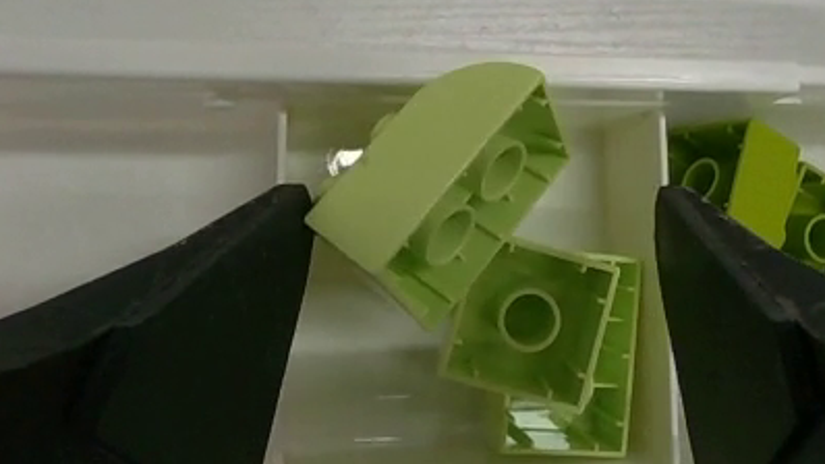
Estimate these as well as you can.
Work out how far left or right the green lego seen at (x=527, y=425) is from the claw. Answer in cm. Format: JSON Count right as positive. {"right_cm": 0.6}
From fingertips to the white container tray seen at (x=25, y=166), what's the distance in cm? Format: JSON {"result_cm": 11.8}
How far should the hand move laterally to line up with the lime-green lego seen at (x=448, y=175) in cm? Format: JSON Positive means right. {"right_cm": -0.7}
